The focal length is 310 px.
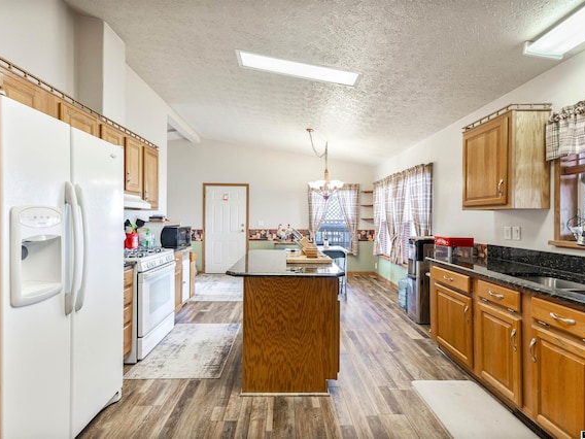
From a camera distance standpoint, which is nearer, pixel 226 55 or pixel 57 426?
pixel 57 426

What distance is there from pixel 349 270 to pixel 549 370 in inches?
207

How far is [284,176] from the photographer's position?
23.0 ft

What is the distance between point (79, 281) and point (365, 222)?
19.9ft

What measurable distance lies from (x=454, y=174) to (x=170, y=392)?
12.2 ft

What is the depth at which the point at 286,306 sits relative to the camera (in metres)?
2.25

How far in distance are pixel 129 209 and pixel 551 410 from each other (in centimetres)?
408

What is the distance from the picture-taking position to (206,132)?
20.7 feet

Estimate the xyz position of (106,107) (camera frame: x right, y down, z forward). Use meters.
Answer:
(-1.74, -1.05, 2.90)

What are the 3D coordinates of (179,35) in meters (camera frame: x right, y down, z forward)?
(-1.00, -1.63, 2.76)

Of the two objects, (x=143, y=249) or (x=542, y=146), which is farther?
(x=143, y=249)

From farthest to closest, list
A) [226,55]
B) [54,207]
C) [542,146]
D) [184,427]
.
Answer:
[226,55], [542,146], [184,427], [54,207]

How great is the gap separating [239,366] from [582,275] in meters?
2.64

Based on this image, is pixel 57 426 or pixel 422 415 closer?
pixel 57 426

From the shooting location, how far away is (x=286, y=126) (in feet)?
16.3

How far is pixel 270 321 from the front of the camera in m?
2.25

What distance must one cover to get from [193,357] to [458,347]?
230cm

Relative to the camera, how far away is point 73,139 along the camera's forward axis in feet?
5.30

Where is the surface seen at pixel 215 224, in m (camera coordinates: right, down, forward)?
(-1.73, 0.10, 6.99)

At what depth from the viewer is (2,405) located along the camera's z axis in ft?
3.99

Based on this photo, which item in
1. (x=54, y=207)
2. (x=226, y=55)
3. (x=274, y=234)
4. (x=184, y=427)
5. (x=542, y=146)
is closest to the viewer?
(x=54, y=207)

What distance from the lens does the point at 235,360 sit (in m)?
2.82

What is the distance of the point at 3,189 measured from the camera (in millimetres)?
1211
